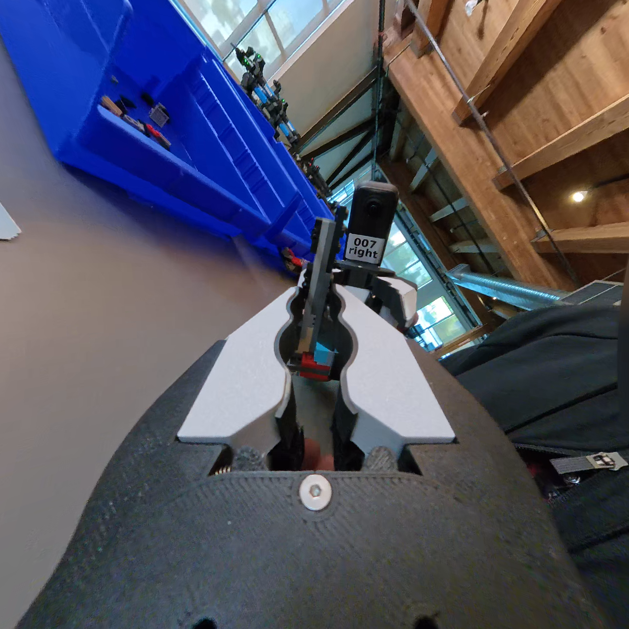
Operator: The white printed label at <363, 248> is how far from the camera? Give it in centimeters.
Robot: 29.2 centimeters
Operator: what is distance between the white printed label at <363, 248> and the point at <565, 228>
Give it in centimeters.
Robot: 512.4 centimeters
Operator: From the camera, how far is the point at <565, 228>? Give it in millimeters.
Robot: 3796 millimeters
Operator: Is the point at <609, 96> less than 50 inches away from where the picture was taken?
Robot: no
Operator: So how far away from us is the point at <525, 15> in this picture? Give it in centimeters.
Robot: 233.7 centimeters
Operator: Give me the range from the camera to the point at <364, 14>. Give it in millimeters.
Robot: 3570 millimeters
